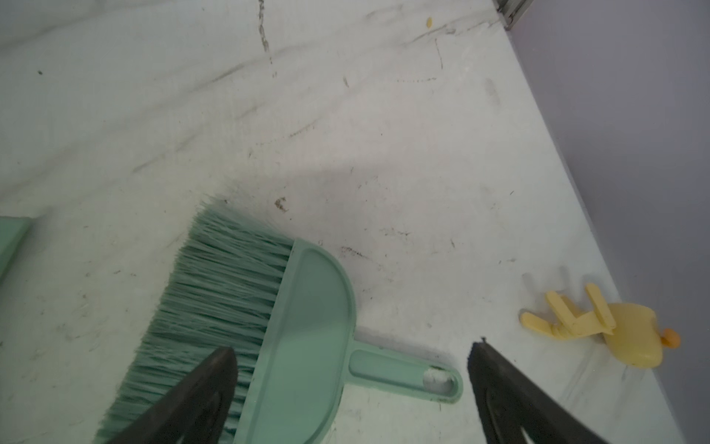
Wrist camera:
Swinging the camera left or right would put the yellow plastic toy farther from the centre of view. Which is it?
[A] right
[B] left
[B]
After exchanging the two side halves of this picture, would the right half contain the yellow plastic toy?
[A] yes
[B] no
[B]
